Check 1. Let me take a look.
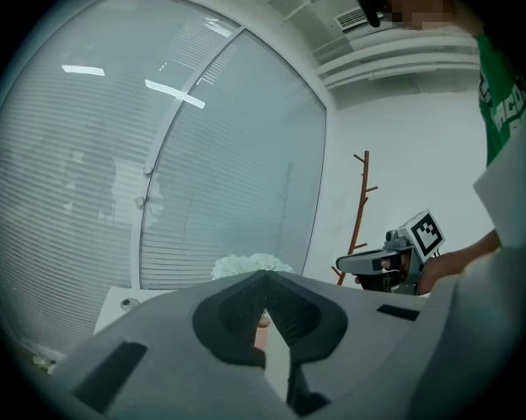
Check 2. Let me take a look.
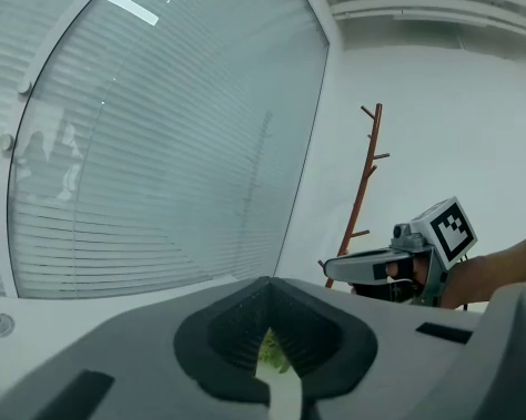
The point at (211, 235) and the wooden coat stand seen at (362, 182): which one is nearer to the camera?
the point at (211, 235)

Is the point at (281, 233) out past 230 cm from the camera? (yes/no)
no

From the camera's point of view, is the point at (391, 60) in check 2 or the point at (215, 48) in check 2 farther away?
the point at (391, 60) in check 2

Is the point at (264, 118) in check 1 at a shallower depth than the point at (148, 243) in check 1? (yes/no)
no

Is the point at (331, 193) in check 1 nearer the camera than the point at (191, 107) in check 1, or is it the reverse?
the point at (191, 107) in check 1

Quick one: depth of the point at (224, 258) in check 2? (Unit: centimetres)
roughly 65.8 cm

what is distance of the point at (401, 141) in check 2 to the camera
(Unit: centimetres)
roughly 86.5 cm

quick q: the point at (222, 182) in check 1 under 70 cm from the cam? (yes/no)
yes

